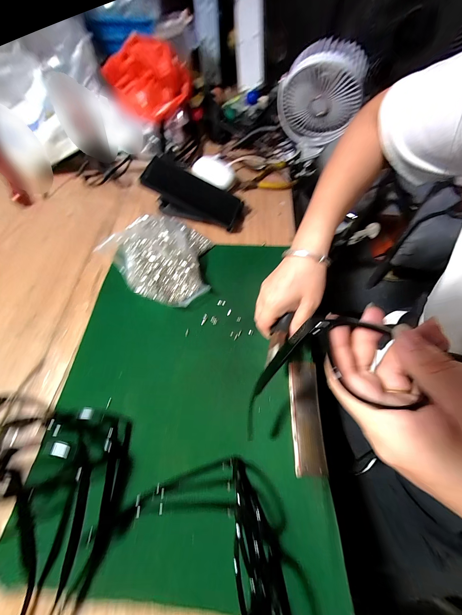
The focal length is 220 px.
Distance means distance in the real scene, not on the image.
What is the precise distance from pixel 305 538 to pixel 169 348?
0.795ft

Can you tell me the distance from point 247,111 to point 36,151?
46.8cm

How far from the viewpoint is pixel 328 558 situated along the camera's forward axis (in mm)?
204

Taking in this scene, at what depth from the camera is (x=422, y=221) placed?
884 millimetres

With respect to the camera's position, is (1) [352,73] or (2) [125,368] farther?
(1) [352,73]

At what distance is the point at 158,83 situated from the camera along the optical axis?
0.47 metres

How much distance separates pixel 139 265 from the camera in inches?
13.35

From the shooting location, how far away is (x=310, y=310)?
0.24m

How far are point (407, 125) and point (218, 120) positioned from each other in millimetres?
417

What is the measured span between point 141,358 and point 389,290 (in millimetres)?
1403

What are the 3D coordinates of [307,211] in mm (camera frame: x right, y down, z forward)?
(94, -118, 272)

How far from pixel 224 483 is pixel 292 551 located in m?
0.08

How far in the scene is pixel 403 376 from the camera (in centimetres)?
13.8

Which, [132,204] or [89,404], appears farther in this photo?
[132,204]

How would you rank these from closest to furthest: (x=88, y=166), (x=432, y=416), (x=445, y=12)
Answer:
(x=432, y=416), (x=88, y=166), (x=445, y=12)

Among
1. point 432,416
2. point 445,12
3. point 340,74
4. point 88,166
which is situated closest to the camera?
point 432,416

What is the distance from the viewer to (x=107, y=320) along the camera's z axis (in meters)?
0.31

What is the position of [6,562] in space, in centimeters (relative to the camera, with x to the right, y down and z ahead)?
(-21.1, 24.0, 20.9)

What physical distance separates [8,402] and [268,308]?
33.7cm

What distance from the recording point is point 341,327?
13.7cm

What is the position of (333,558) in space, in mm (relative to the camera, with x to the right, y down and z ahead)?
(94, 230, 204)

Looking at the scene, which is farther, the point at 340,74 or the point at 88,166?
the point at 88,166

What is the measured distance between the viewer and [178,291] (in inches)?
13.06
